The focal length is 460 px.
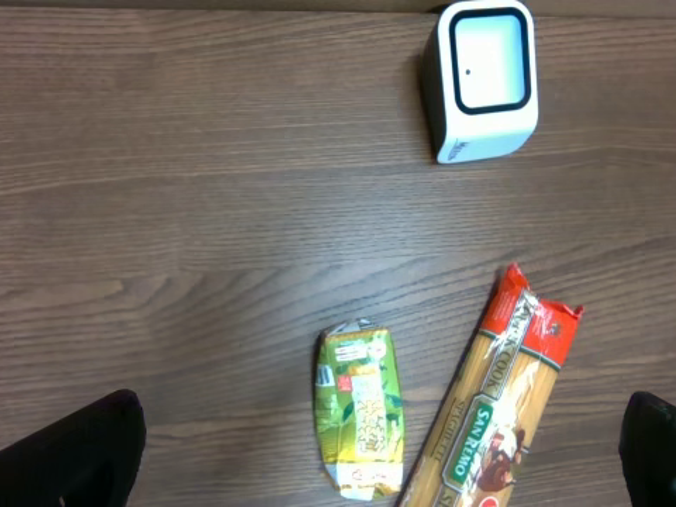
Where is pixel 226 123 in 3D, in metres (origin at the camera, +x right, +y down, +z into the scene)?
(-0.103, -0.121, 0.434)

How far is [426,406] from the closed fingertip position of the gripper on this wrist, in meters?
0.341

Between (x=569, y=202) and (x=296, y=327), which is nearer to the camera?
(x=296, y=327)

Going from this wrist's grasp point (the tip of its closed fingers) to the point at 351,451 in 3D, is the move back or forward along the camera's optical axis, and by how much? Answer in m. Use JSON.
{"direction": "forward", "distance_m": 0.272}

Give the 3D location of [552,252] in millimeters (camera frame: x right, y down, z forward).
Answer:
(216, -1, 443)

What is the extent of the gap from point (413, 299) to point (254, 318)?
5.71 inches

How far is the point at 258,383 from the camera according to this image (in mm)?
402

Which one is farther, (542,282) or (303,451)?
(542,282)

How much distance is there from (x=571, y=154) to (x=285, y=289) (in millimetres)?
325

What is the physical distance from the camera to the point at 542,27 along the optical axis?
477 mm

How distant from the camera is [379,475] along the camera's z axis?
361 millimetres

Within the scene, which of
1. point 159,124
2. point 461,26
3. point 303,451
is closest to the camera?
point 461,26

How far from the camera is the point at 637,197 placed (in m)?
0.460

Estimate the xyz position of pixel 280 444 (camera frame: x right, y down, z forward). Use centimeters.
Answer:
(-4.8, 16.4, 39.6)

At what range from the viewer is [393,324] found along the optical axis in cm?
41.9

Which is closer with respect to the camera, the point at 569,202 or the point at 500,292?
the point at 500,292

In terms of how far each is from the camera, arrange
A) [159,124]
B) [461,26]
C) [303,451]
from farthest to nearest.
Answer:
[159,124] > [303,451] > [461,26]

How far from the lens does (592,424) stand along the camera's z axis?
0.420 meters

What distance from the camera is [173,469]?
1.269 ft

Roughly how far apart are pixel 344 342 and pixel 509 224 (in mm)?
205

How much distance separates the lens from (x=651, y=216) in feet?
1.503

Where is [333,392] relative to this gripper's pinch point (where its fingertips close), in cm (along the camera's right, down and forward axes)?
(-1.1, 8.1, 28.4)

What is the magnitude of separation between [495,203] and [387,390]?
8.35 inches

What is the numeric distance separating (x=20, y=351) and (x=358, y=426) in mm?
281

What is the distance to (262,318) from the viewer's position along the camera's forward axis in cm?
41.0

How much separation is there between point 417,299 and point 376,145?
15.3cm

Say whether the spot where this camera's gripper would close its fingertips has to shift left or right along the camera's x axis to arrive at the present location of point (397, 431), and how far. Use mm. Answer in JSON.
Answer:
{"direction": "right", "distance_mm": 42}
